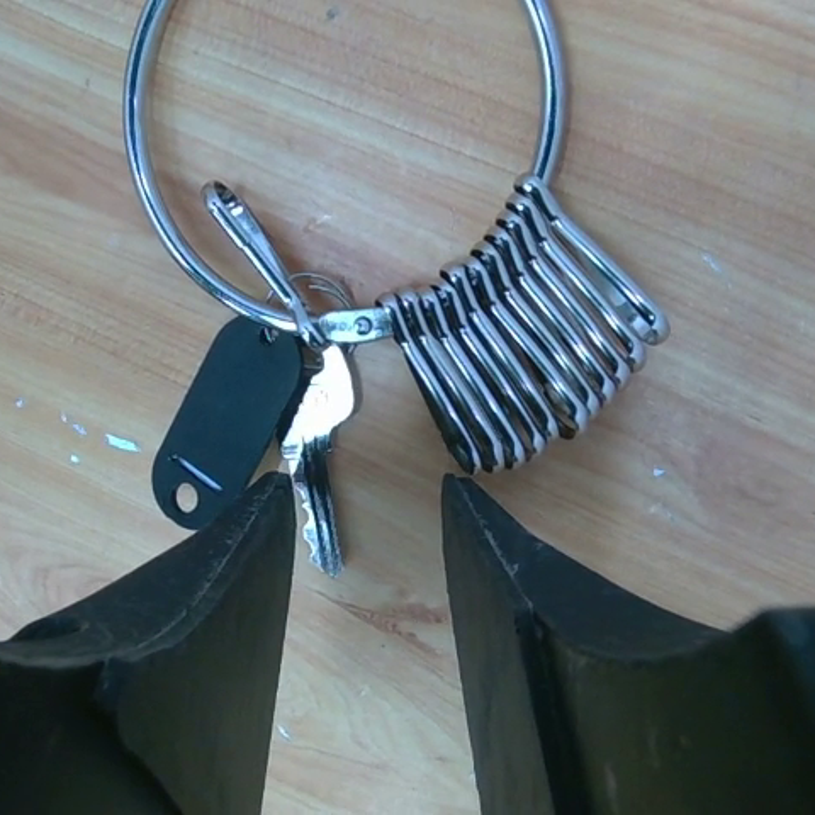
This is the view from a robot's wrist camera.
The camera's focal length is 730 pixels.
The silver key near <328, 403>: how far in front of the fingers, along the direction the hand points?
To be level with the silver key near <328, 403>, the gripper must still advance 1.5 cm.
